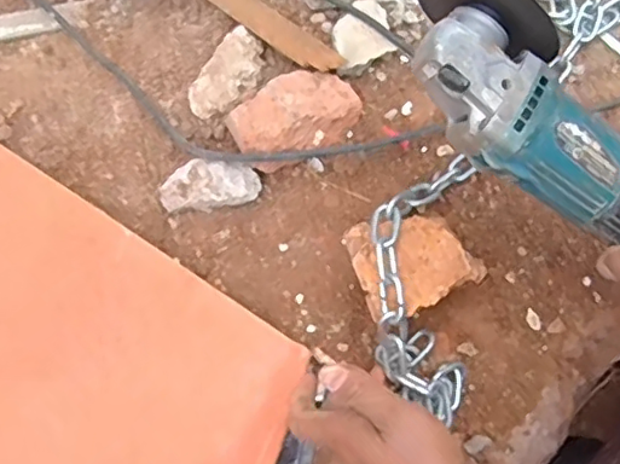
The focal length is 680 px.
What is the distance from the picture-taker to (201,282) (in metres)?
0.602

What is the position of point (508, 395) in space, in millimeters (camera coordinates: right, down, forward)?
(165, 136, 564)

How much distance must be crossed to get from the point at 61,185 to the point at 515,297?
415 millimetres

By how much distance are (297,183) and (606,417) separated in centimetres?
91.3

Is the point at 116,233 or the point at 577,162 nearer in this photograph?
the point at 577,162

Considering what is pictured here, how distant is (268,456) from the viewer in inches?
20.99

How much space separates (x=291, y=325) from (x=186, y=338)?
8.8 centimetres

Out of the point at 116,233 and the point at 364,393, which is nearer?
the point at 364,393

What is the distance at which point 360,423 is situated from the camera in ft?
1.481

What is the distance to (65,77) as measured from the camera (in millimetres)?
677

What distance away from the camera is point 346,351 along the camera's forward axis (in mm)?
588

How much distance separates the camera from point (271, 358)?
22.68 inches

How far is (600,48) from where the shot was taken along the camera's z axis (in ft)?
1.903

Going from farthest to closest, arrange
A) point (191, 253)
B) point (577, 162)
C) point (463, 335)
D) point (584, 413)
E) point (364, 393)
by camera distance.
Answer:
point (584, 413)
point (191, 253)
point (463, 335)
point (364, 393)
point (577, 162)

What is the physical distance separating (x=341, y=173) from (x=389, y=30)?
0.139 metres

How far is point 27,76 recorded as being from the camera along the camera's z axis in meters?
0.680

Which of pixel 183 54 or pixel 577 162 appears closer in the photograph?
pixel 577 162

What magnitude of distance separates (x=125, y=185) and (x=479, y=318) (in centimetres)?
34.6

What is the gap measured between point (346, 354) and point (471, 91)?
0.282 metres

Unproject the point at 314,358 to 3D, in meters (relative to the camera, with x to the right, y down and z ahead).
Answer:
(0.005, 0.105, 0.584)

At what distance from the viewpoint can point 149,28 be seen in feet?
2.222

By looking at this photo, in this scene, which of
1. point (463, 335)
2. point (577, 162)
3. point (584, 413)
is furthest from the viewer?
point (584, 413)

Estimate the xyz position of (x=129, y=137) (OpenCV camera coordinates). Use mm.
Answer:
(-168, -90, 658)
